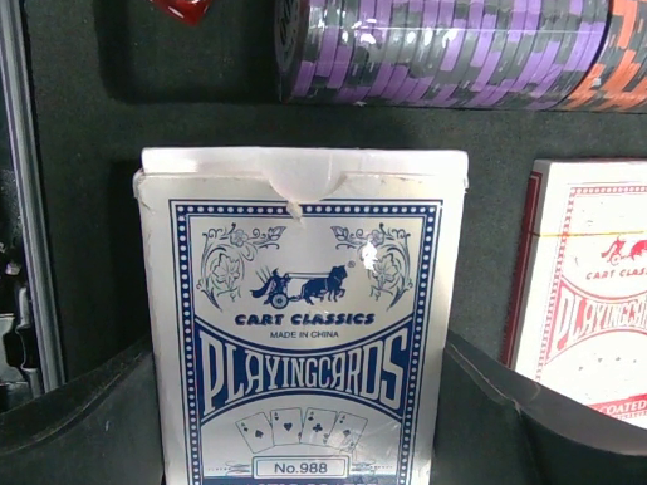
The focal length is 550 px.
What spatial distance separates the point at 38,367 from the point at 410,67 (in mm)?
108

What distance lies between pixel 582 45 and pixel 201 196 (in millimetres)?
89

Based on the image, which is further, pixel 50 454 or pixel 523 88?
pixel 523 88

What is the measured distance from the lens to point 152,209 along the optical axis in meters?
0.103

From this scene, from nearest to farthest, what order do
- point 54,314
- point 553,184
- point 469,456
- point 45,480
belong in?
point 45,480 < point 469,456 < point 54,314 < point 553,184

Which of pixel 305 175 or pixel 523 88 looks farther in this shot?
pixel 523 88

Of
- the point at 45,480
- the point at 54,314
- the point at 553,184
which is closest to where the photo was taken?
the point at 45,480

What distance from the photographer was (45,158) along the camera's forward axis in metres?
0.112

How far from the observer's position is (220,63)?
130 mm

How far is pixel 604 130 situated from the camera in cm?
15.0

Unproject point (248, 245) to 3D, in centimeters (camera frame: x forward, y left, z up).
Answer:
(10.7, 1.5, -0.1)

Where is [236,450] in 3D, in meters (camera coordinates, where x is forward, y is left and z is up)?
(0.121, 0.020, -0.047)

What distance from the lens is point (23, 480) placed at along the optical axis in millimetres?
60

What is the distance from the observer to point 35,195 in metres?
0.114

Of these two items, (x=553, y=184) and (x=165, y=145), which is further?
(x=553, y=184)

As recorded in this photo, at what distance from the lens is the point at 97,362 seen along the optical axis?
129 millimetres

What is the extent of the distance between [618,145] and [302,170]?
100mm

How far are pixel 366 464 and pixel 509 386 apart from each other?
47mm

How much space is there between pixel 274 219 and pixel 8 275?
81 mm

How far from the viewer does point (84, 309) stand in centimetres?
12.4

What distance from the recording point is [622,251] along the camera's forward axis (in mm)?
157

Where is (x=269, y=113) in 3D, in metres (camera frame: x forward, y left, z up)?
(0.123, 0.012, 0.029)

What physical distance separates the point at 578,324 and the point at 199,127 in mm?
120
